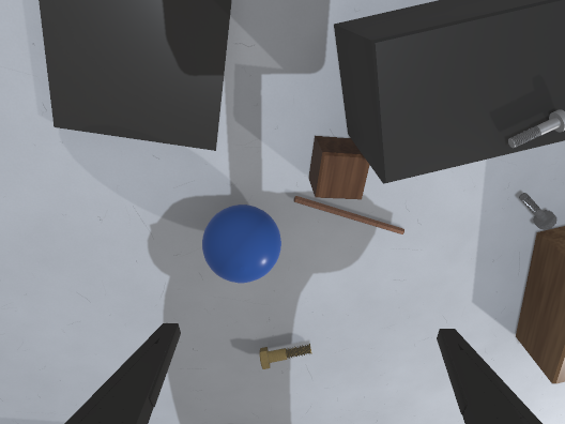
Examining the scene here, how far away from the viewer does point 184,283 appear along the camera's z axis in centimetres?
22.6

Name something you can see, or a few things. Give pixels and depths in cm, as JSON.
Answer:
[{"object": "ball", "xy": [241, 243], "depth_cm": 17.1}, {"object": "bolt", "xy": [553, 122], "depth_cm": 12.4}, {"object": "tile", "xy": [133, 48], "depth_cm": 15.5}, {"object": "block", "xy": [337, 168], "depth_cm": 16.9}, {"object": "box", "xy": [473, 73], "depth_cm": 11.8}]

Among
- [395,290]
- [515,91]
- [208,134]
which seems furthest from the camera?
[395,290]

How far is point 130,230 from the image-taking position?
0.669ft

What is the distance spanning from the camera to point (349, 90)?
0.519ft

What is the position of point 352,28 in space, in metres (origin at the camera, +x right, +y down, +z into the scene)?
(0.027, -0.069, 0.138)

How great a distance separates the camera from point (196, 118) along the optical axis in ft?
0.565

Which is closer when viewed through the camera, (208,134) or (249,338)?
(208,134)

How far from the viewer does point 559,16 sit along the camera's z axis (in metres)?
0.111

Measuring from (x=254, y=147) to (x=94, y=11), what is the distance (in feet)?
0.273

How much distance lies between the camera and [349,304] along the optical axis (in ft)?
0.821

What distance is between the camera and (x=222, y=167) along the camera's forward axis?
190 mm

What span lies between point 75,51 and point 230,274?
4.46 inches

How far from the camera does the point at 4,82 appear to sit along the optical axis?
16.1 cm

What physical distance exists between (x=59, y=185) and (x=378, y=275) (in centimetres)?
18.7

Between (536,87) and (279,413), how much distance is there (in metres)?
0.296

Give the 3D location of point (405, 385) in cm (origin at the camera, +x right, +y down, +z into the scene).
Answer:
(10.4, 14.8, 30.8)

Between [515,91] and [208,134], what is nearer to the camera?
[515,91]
